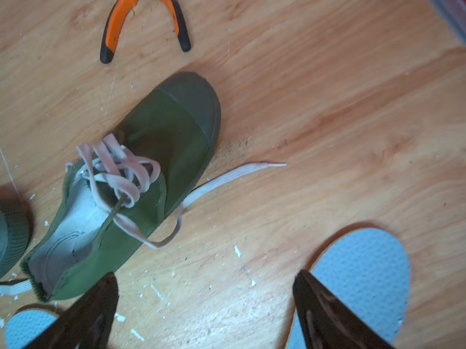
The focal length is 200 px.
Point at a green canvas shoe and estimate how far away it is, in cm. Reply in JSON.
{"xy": [125, 188], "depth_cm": 13.9}
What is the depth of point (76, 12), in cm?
29.8
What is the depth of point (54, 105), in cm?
28.7
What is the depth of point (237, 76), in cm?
23.9
